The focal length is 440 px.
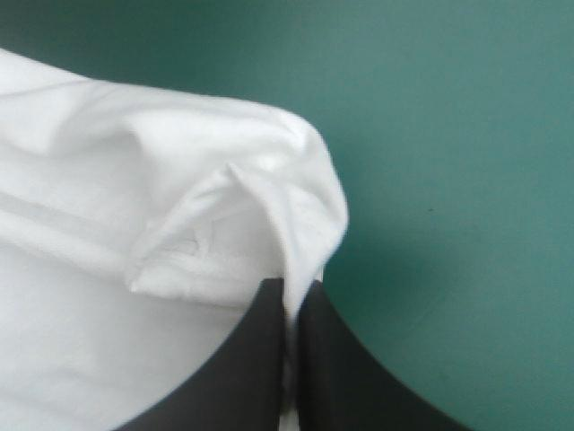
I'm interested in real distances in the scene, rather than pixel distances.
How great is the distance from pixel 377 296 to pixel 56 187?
11.7cm

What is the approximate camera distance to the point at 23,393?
0.512 ft

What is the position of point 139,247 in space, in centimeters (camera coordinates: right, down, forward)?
(-4.9, 1.8, 14.8)

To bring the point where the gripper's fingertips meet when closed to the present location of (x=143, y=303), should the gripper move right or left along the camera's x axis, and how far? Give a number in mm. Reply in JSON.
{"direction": "left", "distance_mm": 49}

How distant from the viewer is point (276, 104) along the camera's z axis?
0.155 meters

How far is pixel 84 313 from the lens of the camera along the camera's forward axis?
0.502 ft

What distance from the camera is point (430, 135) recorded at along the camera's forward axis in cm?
15.3

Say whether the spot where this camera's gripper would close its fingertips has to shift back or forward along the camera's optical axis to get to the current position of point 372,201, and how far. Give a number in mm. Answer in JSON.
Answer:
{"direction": "forward", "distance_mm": 35}

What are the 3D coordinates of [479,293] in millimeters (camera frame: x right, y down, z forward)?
(69, 35, 159)

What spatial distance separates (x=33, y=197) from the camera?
151 mm

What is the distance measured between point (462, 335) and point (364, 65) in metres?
0.102

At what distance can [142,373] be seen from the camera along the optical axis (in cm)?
15.2

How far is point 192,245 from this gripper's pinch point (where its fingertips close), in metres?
0.043

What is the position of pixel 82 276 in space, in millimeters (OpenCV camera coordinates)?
(-69, 28, 151)

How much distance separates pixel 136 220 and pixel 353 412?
0.107 metres

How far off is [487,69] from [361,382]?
4.67 inches

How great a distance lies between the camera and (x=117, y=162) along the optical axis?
145 mm

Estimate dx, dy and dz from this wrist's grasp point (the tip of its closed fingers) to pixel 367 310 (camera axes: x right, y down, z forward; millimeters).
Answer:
(28, 10, 40)

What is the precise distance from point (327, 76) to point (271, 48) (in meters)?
0.022

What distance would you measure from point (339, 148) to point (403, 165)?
0.023 metres

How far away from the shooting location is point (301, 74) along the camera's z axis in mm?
153

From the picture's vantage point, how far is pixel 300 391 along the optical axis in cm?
9.7
